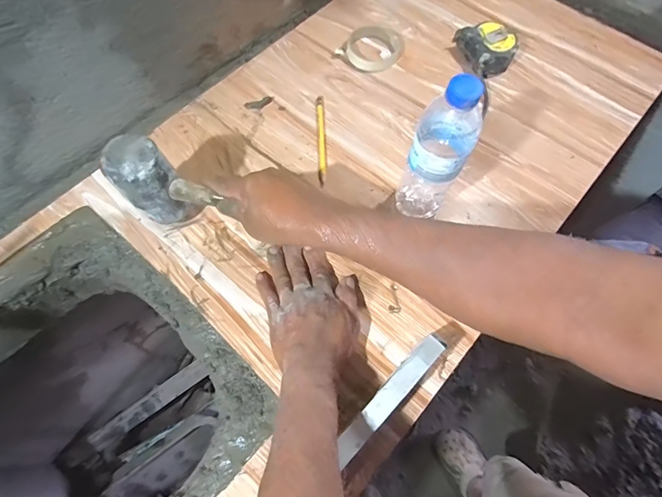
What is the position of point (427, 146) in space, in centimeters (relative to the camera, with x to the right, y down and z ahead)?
(10.2, -10.8, 41.6)

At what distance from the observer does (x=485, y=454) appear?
127.4 centimetres

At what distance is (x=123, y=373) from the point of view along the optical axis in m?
1.121

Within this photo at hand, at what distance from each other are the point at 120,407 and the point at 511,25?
1.403 meters

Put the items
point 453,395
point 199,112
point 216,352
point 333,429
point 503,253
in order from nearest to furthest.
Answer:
point 503,253
point 333,429
point 216,352
point 199,112
point 453,395

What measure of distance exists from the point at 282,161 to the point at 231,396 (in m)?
0.330

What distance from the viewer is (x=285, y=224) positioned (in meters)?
0.386

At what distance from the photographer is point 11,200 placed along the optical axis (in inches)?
21.00

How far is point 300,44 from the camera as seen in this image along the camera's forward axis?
2.268 feet

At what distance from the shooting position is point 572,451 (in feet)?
4.090

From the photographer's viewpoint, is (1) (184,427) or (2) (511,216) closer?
(2) (511,216)

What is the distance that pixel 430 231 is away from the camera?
33.0cm

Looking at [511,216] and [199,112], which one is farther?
[199,112]

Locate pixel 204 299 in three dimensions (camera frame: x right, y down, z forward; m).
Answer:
(-0.160, 0.064, 0.494)

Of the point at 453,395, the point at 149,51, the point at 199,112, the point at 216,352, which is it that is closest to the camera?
the point at 216,352

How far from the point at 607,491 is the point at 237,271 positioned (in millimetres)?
1379

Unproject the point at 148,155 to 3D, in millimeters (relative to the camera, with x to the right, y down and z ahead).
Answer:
(-195, -99, 418)

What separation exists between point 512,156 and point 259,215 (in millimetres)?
412

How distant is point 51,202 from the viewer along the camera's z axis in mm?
574

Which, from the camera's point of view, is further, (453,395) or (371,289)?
(453,395)

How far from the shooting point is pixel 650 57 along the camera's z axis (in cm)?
69.6

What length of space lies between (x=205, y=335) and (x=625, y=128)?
0.704m

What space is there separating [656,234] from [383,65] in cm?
163.1
